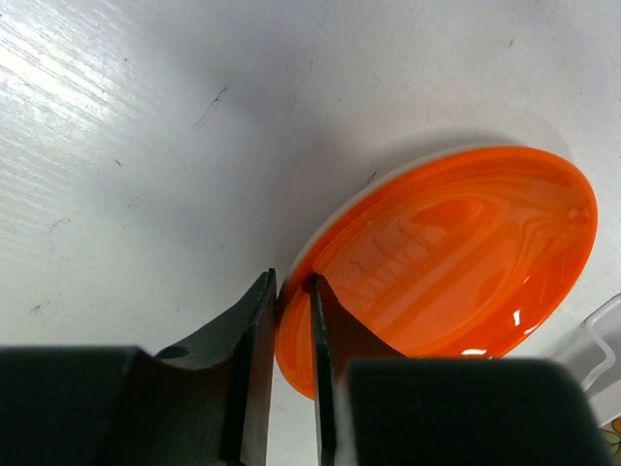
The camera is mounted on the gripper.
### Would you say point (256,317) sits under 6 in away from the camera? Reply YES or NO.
YES

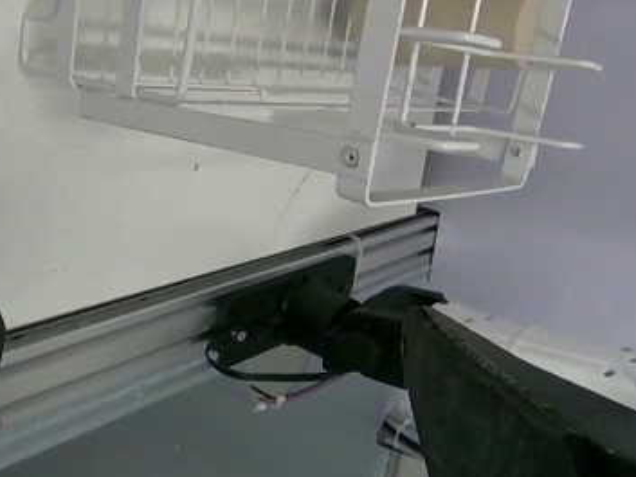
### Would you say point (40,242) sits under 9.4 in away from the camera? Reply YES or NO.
NO

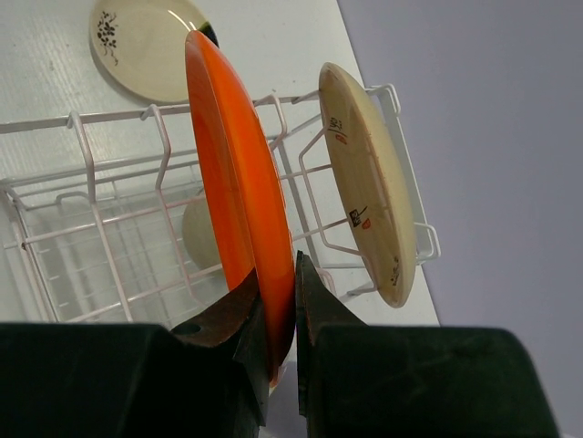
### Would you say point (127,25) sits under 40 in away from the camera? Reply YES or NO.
YES

